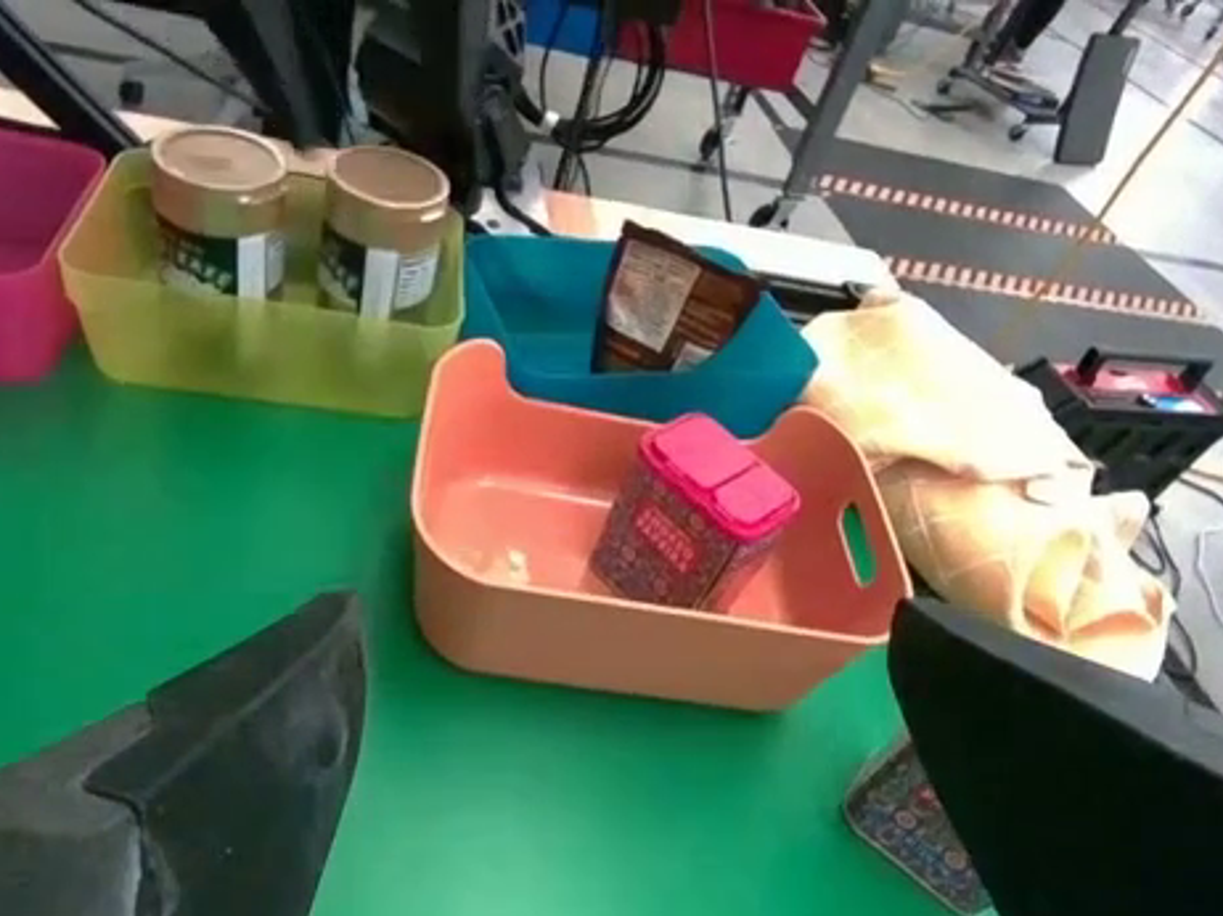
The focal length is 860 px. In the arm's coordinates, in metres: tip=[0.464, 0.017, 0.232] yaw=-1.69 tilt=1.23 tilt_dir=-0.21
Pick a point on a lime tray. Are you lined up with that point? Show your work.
Lime tray: pixel (99, 305)
Going straight down, the gripper lands: below the image
Offset right in the image ≈ -0.193 m
Offset up in the image ≈ 0.279 m
Image right, in the arm's axes = (cos(yaw), sin(yaw)) = (cos(-1.69), sin(-1.69)) = (-0.119, -0.993)
Image up, in the arm's axes = (-sin(yaw), cos(yaw)) = (0.993, -0.119)
Move = offset right × image right + offset up × image up = -0.193 × (-0.119, -0.993) + 0.279 × (0.993, -0.119) = (0.300, 0.158) m
New position = tip + move = (0.464, 0.017) + (0.300, 0.158) = (0.764, 0.175) m
Length of the move = √(0.300² + 0.158²) = 0.339 m
Lined up (within 0.02 m)? 0.339 ≥ 0.02, so no
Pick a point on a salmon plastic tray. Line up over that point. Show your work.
Salmon plastic tray: pixel (496, 623)
Going straight down, the gripper lands: below the image
Offset right in the image ≈ 0.005 m
Offset up in the image ≈ 0.139 m
Image right, in the arm's axes = (cos(yaw), sin(yaw)) = (cos(-1.69), sin(-1.69)) = (-0.119, -0.993)
Image up, in the arm's axes = (-sin(yaw), cos(yaw)) = (0.993, -0.119)
Move = offset right × image right + offset up × image up = 0.005 × (-0.119, -0.993) + 0.139 × (0.993, -0.119) = (0.137, -0.022) m
New position = tip + move = (0.464, 0.017) + (0.137, -0.022) = (0.601, -0.005) m
Length of the move = √(0.137² + (-0.022)²) = 0.139 m
Lined up to begin with (within 0.02 m)? 0.139 ≥ 0.02, so no
